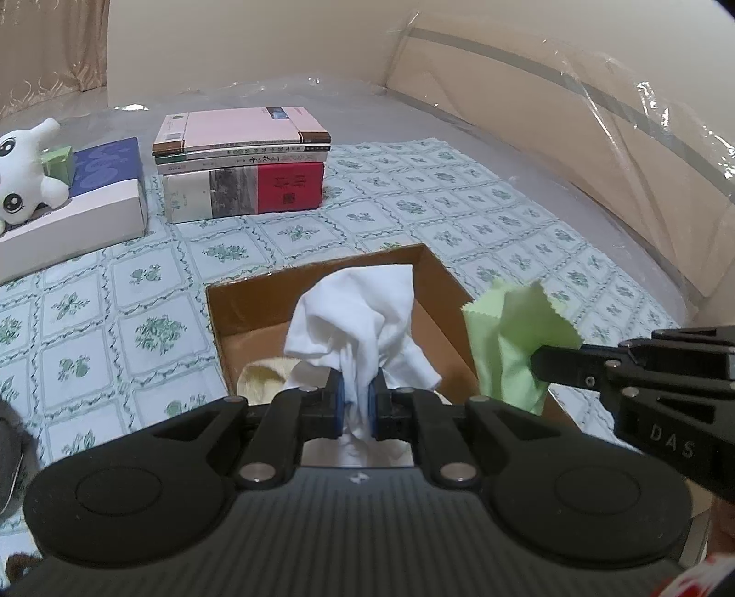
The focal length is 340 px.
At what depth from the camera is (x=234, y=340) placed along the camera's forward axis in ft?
0.94

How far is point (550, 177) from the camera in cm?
88.7

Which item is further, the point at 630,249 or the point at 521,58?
the point at 521,58

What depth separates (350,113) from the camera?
0.92 metres

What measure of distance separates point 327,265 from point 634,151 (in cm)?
102.0

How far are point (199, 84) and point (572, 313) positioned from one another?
1.27 metres

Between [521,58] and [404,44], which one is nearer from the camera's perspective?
[521,58]

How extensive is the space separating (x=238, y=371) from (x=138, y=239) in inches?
9.57

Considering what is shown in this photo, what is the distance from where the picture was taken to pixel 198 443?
0.07m

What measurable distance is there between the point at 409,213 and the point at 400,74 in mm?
1191

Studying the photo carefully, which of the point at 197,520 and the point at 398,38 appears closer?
the point at 197,520

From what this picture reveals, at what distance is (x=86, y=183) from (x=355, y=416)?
471mm

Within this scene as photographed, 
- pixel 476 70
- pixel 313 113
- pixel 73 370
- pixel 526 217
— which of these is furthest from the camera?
pixel 476 70

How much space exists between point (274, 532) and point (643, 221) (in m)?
1.13

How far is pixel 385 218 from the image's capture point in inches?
19.14

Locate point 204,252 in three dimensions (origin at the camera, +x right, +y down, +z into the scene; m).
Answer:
(-0.176, -0.045, 0.364)

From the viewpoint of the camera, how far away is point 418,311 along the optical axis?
1.159ft

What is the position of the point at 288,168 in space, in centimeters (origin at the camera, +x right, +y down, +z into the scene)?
(-9.2, -16.2, 42.7)

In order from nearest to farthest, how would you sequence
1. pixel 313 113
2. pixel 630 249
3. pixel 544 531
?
1. pixel 544 531
2. pixel 630 249
3. pixel 313 113

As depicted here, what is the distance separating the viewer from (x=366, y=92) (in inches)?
48.91

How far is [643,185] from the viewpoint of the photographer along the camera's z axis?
0.71 meters

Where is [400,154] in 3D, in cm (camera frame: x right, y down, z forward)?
(9.5, -30.6, 72.0)

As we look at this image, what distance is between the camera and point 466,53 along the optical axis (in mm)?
1053
